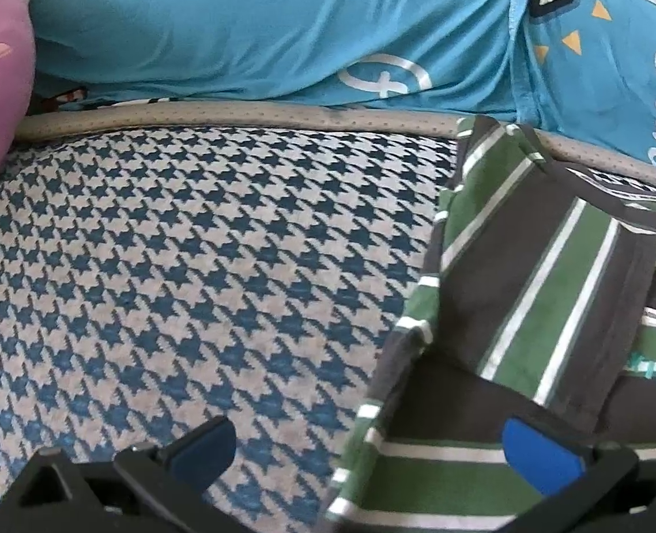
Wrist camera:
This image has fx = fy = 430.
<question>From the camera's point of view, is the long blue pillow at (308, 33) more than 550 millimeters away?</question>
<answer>Nope.</answer>
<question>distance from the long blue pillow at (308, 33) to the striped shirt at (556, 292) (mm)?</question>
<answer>About 282 millimeters.</answer>
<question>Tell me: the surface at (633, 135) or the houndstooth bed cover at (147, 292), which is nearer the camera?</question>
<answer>It looks like the houndstooth bed cover at (147, 292) is nearer.</answer>
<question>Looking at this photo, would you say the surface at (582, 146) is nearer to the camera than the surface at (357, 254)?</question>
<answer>Nope.</answer>
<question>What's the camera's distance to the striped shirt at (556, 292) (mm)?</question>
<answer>219 millimeters from the camera.</answer>
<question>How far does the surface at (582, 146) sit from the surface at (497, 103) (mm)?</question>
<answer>86 millimeters</answer>
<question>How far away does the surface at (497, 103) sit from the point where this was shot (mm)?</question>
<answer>It's 333 millimeters away.</answer>
